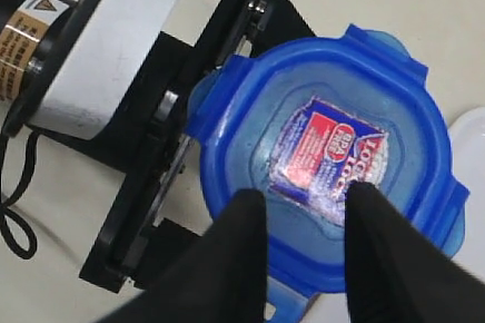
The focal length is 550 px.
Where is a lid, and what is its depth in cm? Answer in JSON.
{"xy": [305, 119], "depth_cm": 18.6}
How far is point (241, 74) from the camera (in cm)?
18.9
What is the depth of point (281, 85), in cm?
19.0
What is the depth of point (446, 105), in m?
0.380
